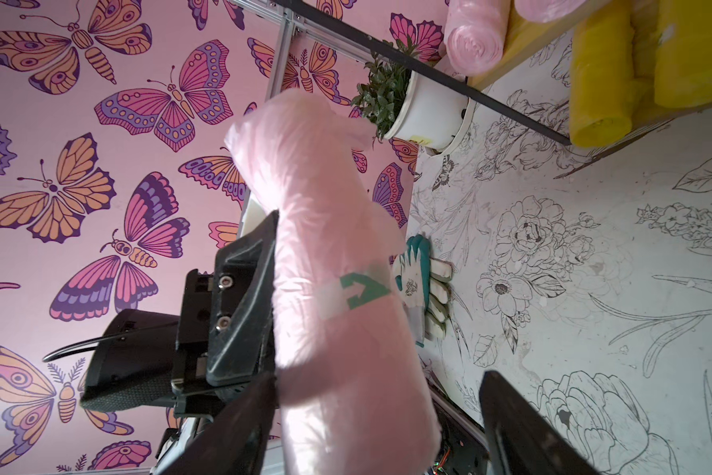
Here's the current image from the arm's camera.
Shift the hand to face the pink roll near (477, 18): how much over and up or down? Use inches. right 2.9 inches, up 5.2 inches
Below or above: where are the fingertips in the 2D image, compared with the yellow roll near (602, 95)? below
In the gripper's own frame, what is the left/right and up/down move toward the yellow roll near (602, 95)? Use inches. right 8.5 inches, up 3.3 inches
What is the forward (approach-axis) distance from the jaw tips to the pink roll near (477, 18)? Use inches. 7.2 inches
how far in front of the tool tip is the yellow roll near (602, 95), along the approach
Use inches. 8.9 inches
